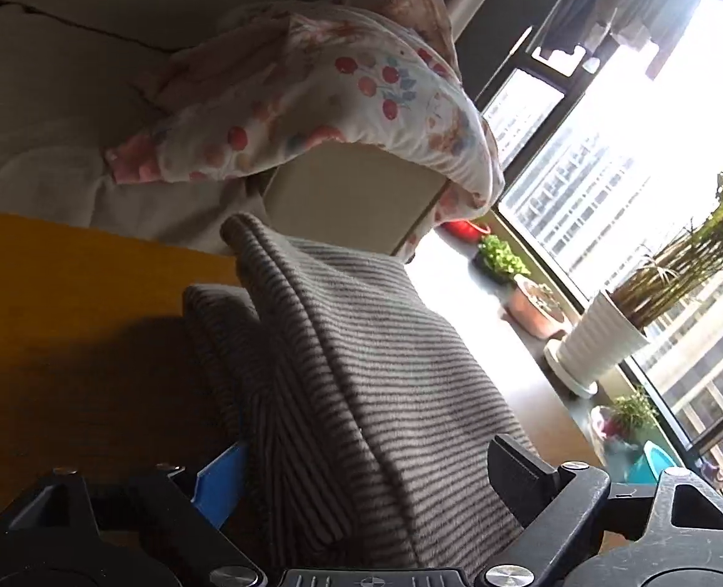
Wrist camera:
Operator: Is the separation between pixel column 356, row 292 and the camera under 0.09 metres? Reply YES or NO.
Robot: NO.
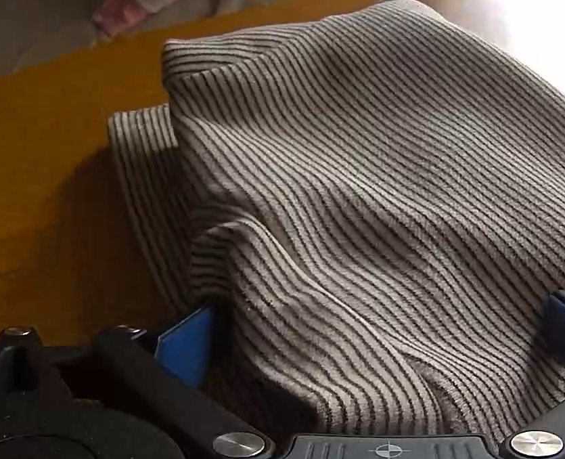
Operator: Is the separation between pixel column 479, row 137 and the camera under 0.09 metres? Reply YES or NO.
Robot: NO.
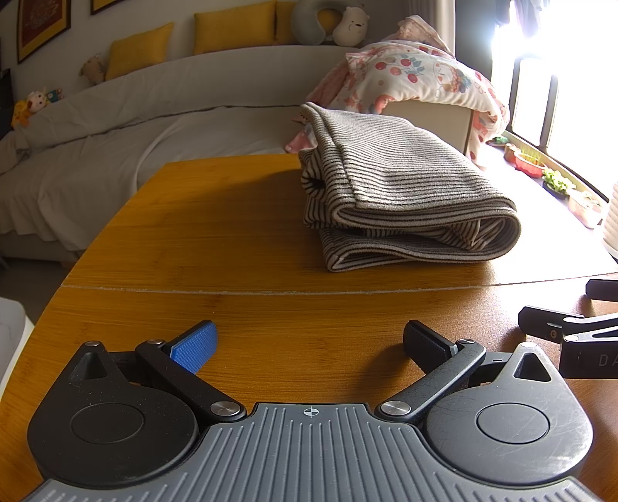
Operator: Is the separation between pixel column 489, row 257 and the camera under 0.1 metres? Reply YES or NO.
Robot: NO.
